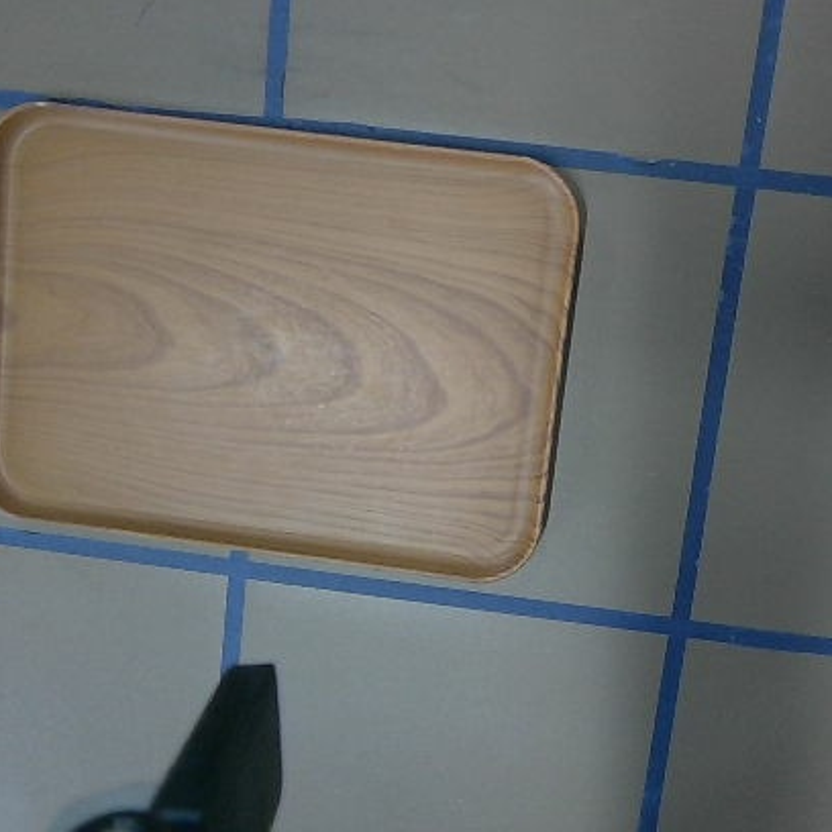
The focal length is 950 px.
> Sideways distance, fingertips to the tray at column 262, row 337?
left by 13.5cm
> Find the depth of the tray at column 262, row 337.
50.3cm
